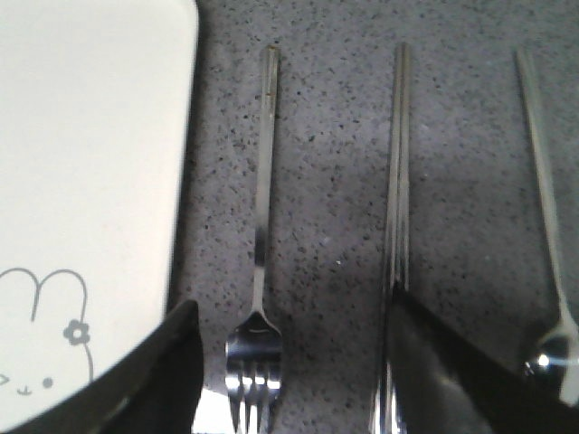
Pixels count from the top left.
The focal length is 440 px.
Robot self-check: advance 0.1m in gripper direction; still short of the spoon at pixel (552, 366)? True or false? False
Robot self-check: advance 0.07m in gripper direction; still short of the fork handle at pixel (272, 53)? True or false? True
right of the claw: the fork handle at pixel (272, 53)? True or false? False
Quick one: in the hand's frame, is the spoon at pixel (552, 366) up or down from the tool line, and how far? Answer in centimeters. 6.5cm down
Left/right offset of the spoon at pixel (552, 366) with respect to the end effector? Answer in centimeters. 11.4cm to the right
